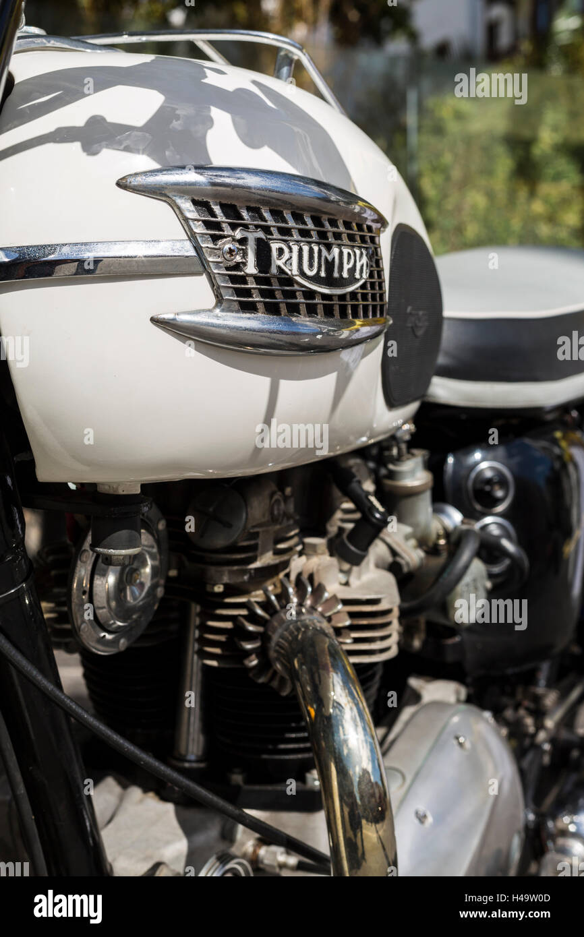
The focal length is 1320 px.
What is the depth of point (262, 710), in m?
1.06
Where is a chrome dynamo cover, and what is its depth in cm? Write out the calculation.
Position in the image: (118, 591)
Edges: (84, 646), (163, 518)
Apparent span = √((163 − 84)² + (646 − 518)²) = 150 px
Physical span ≈ 10.8 cm
Depth = focal length × physical span ÷ apparent span = 1320 × 10.8 ÷ 150 = 95.0 cm
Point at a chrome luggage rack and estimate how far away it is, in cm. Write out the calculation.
Position in the image: (199, 41)
Edges: (23, 30), (312, 61)
Apparent span = √((312 − 23)² + (61 − 30)²) = 291 px
Physical span ≈ 22.1 cm
Depth = focal length × physical span ÷ apparent span = 1320 × 22.1 ÷ 291 = 100.2 cm
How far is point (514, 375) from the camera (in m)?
1.31
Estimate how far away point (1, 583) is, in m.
0.86
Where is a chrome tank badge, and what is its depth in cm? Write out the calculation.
Position in the image: (274, 259)
Edges: (125, 177), (387, 321)
Apparent span = √((387 − 125)² + (321 − 177)²) = 299 px
Physical span ≈ 19.5 cm
Depth = focal length × physical span ÷ apparent span = 1320 × 19.5 ÷ 299 = 86.1 cm
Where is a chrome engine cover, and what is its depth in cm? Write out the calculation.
Position in the image: (454, 794)
Edges: (438, 702), (470, 874)
Apparent span = √((470 − 438)² + (874 − 702)²) = 175 px
Physical span ≈ 15.5 cm
Depth = focal length × physical span ÷ apparent span = 1320 × 15.5 ÷ 175 = 116.9 cm
